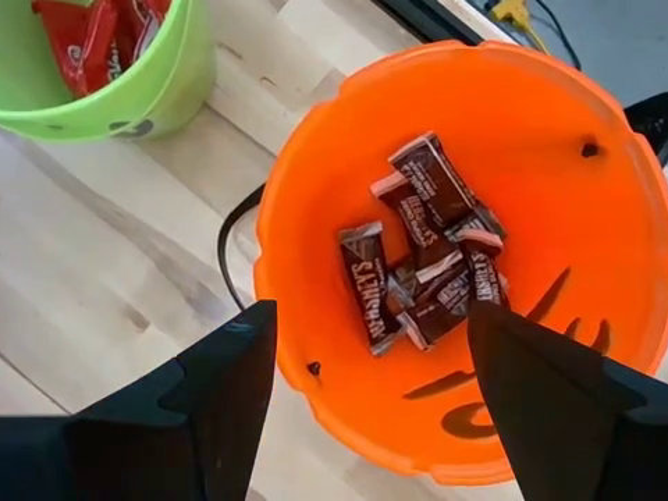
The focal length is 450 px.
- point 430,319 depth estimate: 30.3 cm.
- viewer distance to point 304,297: 24.5 cm.
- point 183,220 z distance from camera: 32.0 cm.
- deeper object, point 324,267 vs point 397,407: Point 324,267.
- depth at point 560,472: 7.1 cm.
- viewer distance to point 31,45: 28.9 cm.
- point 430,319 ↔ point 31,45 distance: 31.3 cm.
